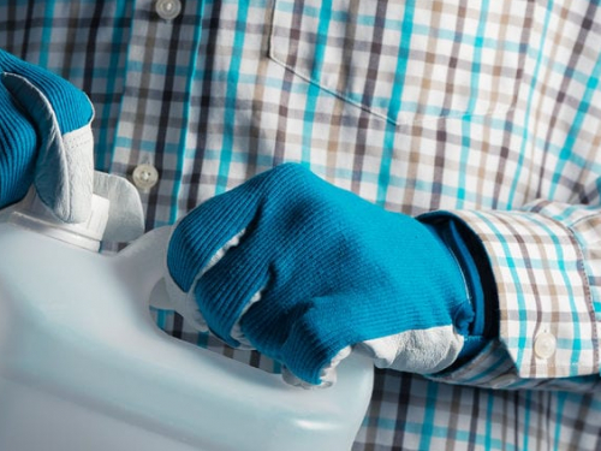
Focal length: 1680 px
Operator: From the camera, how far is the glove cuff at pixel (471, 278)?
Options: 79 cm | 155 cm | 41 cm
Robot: 79 cm
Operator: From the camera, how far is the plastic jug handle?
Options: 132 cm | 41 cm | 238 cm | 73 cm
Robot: 73 cm
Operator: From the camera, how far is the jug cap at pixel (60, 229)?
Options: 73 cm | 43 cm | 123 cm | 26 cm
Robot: 73 cm
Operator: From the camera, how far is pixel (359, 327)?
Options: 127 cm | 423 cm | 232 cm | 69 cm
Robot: 69 cm
